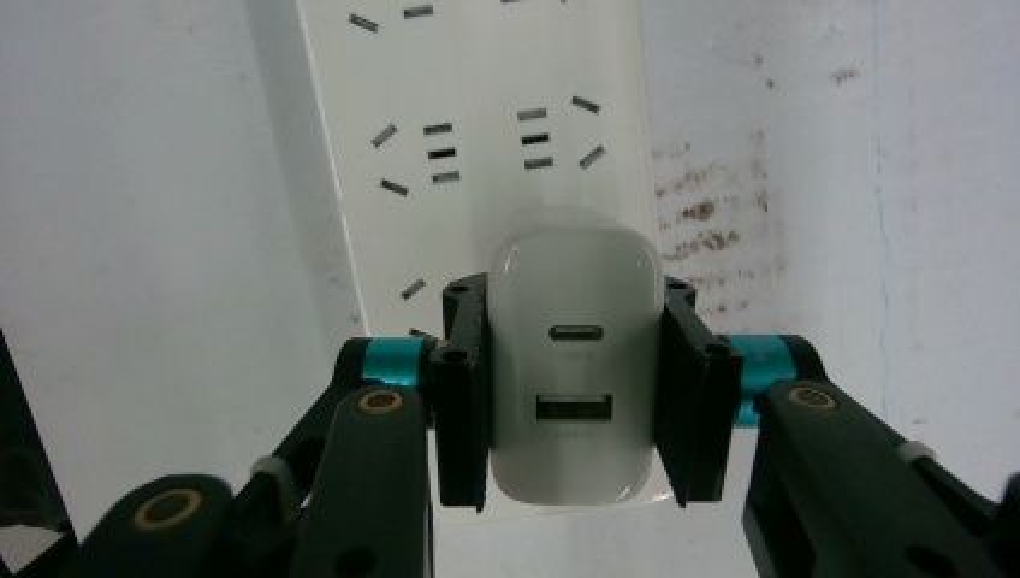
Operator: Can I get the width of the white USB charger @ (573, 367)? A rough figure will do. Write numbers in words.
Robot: one inch
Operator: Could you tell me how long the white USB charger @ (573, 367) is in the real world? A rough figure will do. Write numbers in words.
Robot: two inches
